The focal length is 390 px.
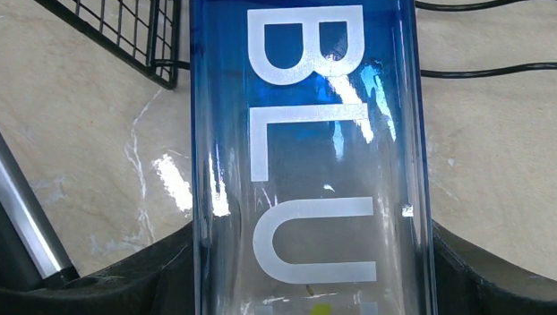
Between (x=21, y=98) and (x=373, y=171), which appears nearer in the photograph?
(x=373, y=171)

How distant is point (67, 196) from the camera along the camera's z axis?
0.657ft

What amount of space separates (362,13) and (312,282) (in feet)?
0.220

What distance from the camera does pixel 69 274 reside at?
195 millimetres

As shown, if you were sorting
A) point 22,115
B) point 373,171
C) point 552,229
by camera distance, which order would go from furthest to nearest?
point 22,115
point 552,229
point 373,171

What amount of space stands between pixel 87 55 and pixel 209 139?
0.141 meters

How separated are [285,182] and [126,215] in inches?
5.11

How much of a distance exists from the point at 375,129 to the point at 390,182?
0.013 m

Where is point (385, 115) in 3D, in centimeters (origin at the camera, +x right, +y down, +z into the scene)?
(2.6, -1.0, 9.4)

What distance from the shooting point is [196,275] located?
100 mm

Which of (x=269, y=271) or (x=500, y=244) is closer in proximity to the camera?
(x=269, y=271)

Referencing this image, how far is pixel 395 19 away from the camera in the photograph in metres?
0.096

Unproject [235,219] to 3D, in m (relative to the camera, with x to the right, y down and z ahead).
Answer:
(-0.010, 0.015, 0.096)

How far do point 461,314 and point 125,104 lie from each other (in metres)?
0.175

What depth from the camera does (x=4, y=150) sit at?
0.665 ft

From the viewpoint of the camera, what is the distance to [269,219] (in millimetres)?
94

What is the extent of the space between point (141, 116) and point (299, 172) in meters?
0.132

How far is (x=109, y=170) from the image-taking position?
20.0cm

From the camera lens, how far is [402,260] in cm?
9.1

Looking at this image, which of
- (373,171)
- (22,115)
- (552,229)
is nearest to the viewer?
(373,171)

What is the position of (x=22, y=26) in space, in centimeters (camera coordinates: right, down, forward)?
(-12.7, -6.6, 20.9)

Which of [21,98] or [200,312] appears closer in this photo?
[200,312]

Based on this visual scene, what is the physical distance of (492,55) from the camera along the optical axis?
0.632 ft
